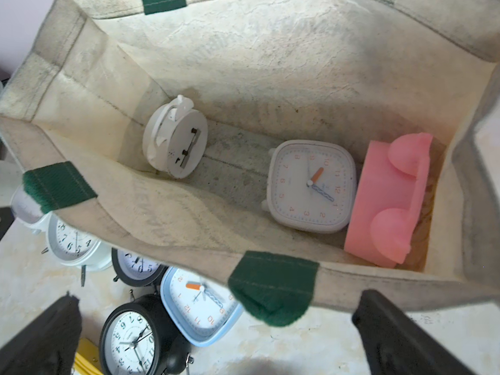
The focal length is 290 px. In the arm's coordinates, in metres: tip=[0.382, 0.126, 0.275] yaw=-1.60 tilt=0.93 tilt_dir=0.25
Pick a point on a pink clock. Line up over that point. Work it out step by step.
Pink clock: at (390, 202)
Where the gripper would land: (248, 304)
Offset right in the picture ≈ 0.084 m
Offset up in the picture ≈ 0.062 m
Picture right, in the arm's axes = (cos(yaw), sin(yaw)) = (cos(-1.60), sin(-1.60)) = (-0.029, -1.000)
Picture up, in the arm's axes = (-sin(yaw), cos(yaw)) = (1.000, -0.029)
Move = offset right · picture right + offset up · picture up = 0.084 · (-0.029, -1.000) + 0.062 · (1.000, -0.029) = (0.060, -0.086) m
New position = tip + move = (0.382, 0.126) + (0.060, -0.086) = (0.442, 0.040) m
Length of the move = √(0.060² + (-0.086)²) = 0.105 m
Lined up before the move (within 0.02 m)? 0.105 ≥ 0.02, so no
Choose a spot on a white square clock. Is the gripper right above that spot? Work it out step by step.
White square clock: at (310, 187)
Where the gripper would land: (248, 304)
Offset right in the picture ≈ 0.022 m
Offset up in the picture ≈ 0.100 m
Picture right, in the arm's axes = (cos(yaw), sin(yaw)) = (cos(-1.60), sin(-1.60)) = (-0.029, -1.000)
Picture up, in the arm's axes = (-sin(yaw), cos(yaw)) = (1.000, -0.029)
Move = offset right · picture right + offset up · picture up = 0.022 · (-0.029, -1.000) + 0.100 · (1.000, -0.029) = (0.099, -0.025) m
New position = tip + move = (0.382, 0.126) + (0.099, -0.025) = (0.481, 0.101) m
Length of the move = √(0.099² + (-0.025)²) = 0.102 m
Lined up (within 0.02 m)? 0.102 ≥ 0.02, so no
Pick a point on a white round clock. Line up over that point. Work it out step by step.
White round clock: at (174, 138)
Where the gripper would land: (248, 304)
Offset right in the picture ≈ -0.128 m
Offset up in the picture ≈ 0.161 m
Picture right, in the arm's axes = (cos(yaw), sin(yaw)) = (cos(-1.60), sin(-1.60)) = (-0.029, -1.000)
Picture up, in the arm's axes = (-sin(yaw), cos(yaw)) = (1.000, -0.029)
Move = offset right · picture right + offset up · picture up = -0.128 · (-0.029, -1.000) + 0.161 · (1.000, -0.029) = (0.165, 0.123) m
New position = tip + move = (0.382, 0.126) + (0.165, 0.123) = (0.547, 0.249) m
Length of the move = √(0.165² + 0.123²) = 0.206 m
Lined up before the move (within 0.02 m)? 0.206 ≥ 0.02, so no
